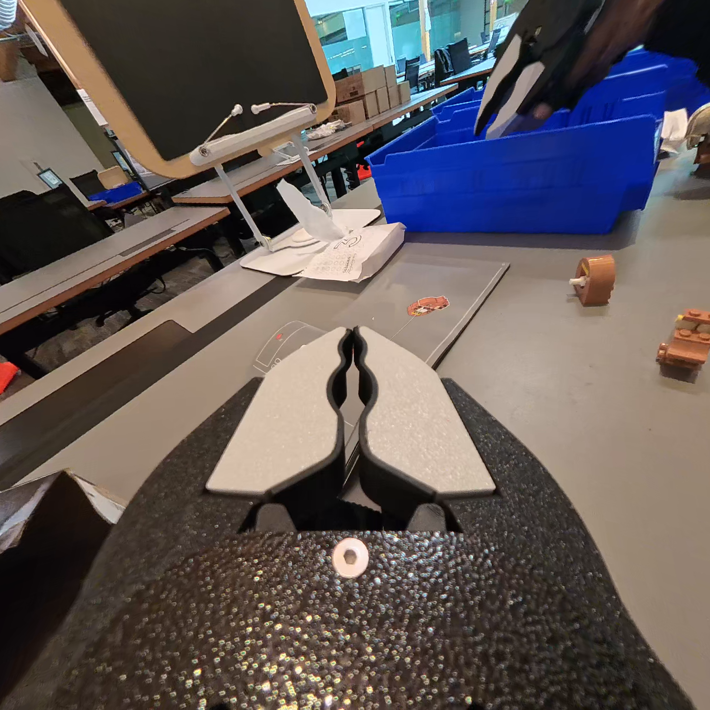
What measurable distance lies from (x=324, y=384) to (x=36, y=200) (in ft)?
9.016

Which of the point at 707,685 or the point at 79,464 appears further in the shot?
the point at 79,464

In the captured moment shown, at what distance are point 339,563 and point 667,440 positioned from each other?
203 mm

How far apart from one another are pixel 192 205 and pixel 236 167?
22.12 inches

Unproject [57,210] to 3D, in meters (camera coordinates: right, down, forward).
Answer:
(-1.870, -0.907, 1.870)

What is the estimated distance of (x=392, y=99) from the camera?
242.9cm

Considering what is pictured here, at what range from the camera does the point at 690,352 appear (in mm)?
173

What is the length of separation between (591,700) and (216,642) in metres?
0.048

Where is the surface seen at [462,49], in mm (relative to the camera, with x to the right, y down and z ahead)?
(1347, -3829, 3736)

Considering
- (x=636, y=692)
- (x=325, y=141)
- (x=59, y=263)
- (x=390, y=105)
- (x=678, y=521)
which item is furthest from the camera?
(x=390, y=105)

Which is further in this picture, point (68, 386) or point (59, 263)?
point (59, 263)

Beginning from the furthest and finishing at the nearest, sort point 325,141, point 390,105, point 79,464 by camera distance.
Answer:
point 390,105
point 325,141
point 79,464

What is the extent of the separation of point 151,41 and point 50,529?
0.518 metres

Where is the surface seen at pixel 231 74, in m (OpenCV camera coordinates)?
(-0.169, -0.385, 0.408)

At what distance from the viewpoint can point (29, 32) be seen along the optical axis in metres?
4.559

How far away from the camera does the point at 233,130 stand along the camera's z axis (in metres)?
0.423

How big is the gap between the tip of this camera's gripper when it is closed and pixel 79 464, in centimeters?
28.8

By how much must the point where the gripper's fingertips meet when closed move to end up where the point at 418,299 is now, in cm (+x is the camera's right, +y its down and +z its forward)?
(6.5, -4.6, 16.2)

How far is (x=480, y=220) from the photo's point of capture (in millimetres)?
364

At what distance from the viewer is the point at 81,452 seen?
27.2 centimetres

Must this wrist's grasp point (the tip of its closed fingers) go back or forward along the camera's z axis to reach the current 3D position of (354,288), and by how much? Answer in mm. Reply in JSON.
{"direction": "forward", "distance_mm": 218}

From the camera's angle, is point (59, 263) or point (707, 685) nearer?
point (707, 685)

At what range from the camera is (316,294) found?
1.222 feet

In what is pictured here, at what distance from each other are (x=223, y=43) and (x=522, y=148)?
1.362 feet

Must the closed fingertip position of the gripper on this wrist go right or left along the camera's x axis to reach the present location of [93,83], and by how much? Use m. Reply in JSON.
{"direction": "left", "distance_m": 0.297}

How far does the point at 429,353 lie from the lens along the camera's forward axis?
0.244 metres

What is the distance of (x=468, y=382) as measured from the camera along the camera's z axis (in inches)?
8.63
